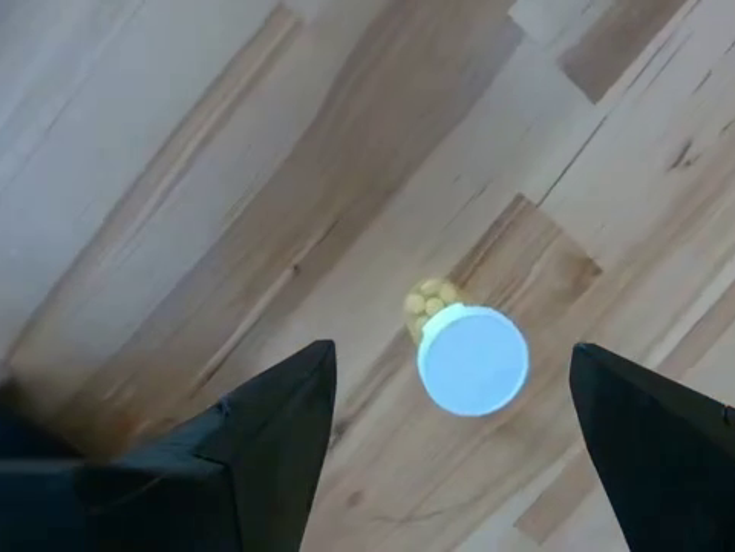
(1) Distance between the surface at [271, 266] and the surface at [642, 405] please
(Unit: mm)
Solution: 125 mm
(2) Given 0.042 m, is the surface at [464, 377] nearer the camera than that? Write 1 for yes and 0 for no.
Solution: 0
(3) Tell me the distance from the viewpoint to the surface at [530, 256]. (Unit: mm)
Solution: 173 mm
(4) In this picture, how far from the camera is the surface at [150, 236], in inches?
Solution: 6.7 in
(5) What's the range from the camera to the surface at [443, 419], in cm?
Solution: 18.3 cm
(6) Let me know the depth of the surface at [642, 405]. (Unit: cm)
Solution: 7.6 cm
